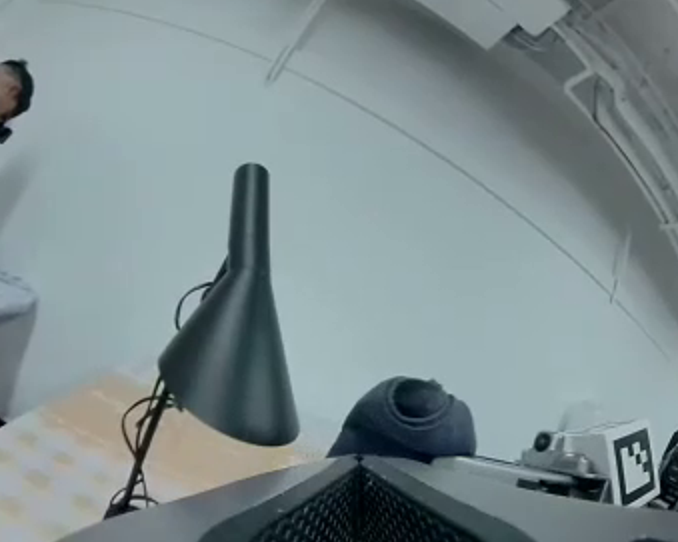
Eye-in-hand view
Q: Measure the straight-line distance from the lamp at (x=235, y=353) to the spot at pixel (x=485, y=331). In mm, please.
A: It comes to 1523 millimetres.
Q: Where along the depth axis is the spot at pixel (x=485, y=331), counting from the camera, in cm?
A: The camera is 147.1 centimetres from the spot at pixel (x=485, y=331).
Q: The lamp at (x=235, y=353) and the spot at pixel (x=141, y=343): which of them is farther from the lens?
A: The spot at pixel (x=141, y=343) is farther.
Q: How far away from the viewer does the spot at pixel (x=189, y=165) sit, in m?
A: 1.203 metres or so.
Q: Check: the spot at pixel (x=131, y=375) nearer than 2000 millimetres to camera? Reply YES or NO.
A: YES.
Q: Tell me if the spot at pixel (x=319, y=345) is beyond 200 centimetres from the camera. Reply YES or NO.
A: NO.
